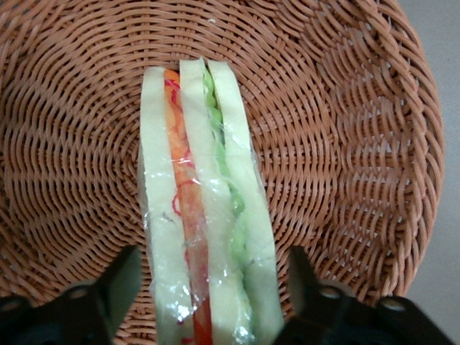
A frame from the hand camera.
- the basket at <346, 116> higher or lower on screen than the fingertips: Higher
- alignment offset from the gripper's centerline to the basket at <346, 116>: Right: 7.6 centimetres, then up: 6.9 centimetres
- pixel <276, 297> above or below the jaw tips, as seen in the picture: Below
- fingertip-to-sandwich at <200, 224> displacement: Left: 0.3 centimetres, then up: 3.0 centimetres, then back: 3.2 centimetres
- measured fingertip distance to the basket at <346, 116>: 11.1 centimetres
